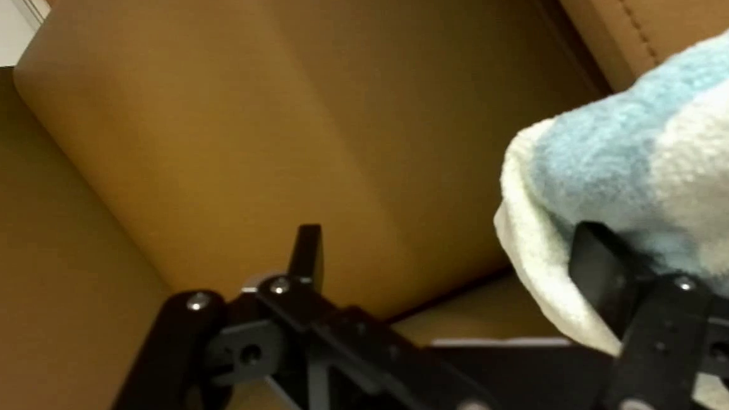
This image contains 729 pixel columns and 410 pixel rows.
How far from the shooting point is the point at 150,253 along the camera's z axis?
57.5 cm

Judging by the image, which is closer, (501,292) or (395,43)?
(395,43)

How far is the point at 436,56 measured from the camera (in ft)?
1.184

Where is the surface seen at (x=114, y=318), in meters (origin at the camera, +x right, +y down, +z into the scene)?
(-0.288, 0.131, 0.535)

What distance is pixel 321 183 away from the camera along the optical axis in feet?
1.432

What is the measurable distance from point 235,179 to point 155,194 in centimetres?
11.8

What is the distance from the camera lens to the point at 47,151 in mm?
565

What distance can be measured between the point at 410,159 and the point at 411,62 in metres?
0.081

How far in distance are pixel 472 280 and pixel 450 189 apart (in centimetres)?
11.9

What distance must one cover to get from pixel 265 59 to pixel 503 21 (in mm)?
201

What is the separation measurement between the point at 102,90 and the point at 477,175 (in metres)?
0.399

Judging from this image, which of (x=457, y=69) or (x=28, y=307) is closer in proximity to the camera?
(x=457, y=69)

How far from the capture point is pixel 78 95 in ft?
1.674

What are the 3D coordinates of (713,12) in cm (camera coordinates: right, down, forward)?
(8.6, -4.7, 11.4)

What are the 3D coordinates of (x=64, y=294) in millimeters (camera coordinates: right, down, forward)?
(-328, 98, 507)

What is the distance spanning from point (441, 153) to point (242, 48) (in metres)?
0.199

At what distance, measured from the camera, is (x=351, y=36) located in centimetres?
37.4

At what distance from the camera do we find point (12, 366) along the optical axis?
444mm

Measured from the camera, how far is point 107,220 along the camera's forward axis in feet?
1.908

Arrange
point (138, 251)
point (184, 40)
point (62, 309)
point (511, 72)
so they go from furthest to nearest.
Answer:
point (138, 251) > point (62, 309) > point (184, 40) > point (511, 72)

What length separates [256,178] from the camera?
45.8 cm

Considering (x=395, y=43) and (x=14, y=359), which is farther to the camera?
(x=14, y=359)

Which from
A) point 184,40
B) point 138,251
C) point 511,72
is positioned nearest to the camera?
point 511,72
